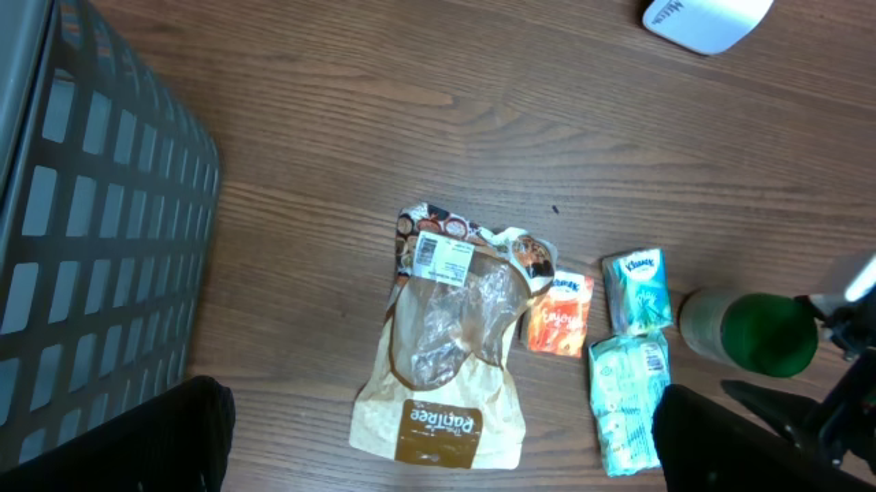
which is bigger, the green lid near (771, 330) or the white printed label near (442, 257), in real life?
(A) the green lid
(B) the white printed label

(A)

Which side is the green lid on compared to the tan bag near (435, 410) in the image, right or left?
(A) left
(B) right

(B)

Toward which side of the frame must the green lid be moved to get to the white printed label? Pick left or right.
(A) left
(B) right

(A)

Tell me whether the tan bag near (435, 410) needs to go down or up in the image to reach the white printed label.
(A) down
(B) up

(B)

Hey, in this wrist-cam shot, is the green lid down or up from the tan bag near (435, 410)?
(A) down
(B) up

(B)

